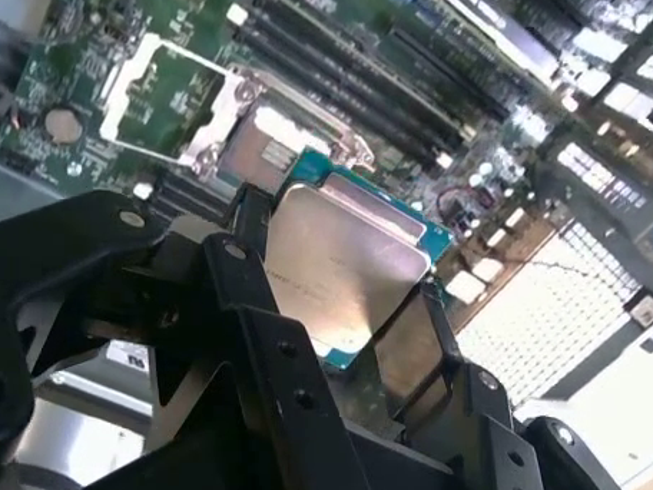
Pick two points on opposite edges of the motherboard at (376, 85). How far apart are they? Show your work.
Physical size ≈ 34.0 cm
Edge pixels: (19, 85), (600, 85)
Apparent size = 600 - 19 = 581 px
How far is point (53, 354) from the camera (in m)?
0.09
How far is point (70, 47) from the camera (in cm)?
30.6
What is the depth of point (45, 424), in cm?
40.9
